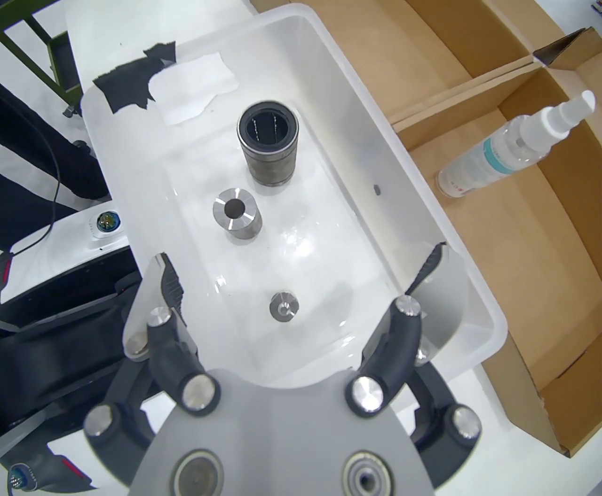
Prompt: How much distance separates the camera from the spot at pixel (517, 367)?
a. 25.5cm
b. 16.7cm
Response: b

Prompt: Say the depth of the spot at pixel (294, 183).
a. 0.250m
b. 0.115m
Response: a

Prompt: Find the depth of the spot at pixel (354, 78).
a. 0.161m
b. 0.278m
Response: a

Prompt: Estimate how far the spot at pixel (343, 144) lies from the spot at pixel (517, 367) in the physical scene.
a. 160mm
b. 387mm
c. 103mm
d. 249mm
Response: d

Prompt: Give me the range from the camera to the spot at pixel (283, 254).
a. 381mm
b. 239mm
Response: b

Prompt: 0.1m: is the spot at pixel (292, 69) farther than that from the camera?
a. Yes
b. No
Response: a

